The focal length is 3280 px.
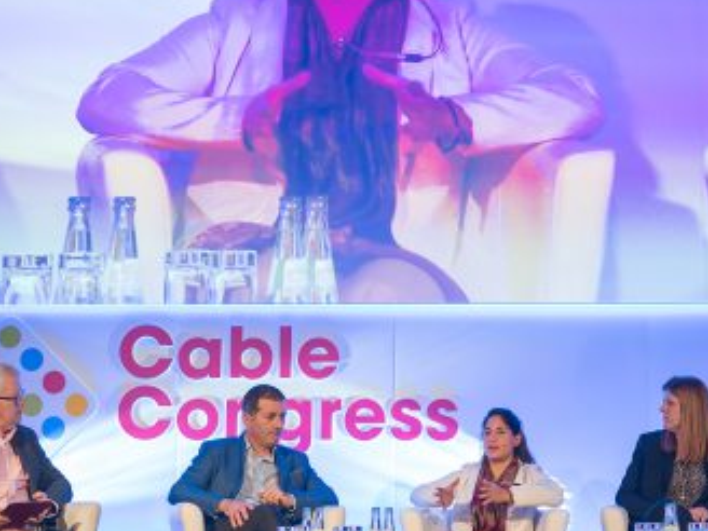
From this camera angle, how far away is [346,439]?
13669mm

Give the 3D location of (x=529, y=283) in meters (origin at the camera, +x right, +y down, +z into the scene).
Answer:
(0.73, 0.08, 13.50)

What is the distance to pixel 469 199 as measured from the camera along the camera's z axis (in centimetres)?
1361

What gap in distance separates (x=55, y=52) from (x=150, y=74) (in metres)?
0.42

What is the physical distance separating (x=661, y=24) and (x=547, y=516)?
2.89 meters

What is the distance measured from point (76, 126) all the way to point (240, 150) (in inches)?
27.8

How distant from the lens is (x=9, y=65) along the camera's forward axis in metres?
13.9

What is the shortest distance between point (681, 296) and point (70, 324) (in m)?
2.56

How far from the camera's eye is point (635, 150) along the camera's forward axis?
13686 mm

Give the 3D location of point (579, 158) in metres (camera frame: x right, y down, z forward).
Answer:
(0.94, -0.45, 13.68)

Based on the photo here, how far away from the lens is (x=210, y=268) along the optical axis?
44.6ft

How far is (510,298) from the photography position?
1345 centimetres

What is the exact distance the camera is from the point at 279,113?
45.3 feet

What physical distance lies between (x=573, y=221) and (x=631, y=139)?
1.45 ft

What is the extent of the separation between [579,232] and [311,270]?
1.12m

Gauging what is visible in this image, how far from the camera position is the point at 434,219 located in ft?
44.6

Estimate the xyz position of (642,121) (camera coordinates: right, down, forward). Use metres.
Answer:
(1.21, -0.60, 13.72)

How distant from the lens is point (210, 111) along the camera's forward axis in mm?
13828
